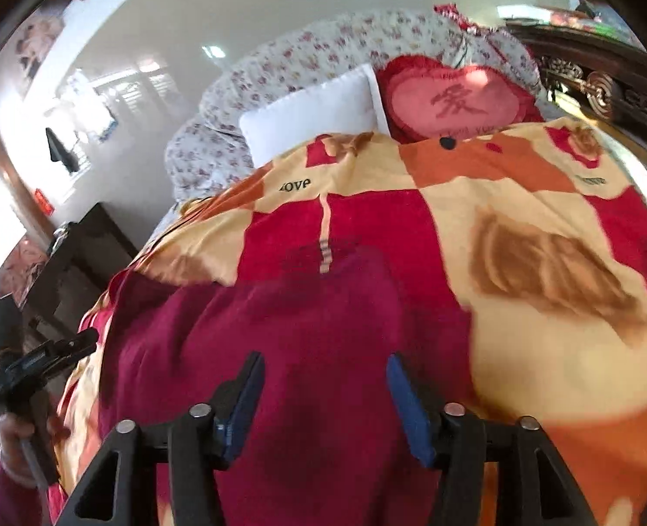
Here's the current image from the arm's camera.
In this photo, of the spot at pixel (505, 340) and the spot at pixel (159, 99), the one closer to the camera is the spot at pixel (505, 340).
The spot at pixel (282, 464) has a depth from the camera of 12 cm.
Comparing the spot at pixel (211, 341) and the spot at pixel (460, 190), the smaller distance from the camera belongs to the spot at pixel (211, 341).
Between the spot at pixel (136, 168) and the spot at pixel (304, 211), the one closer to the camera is the spot at pixel (304, 211).
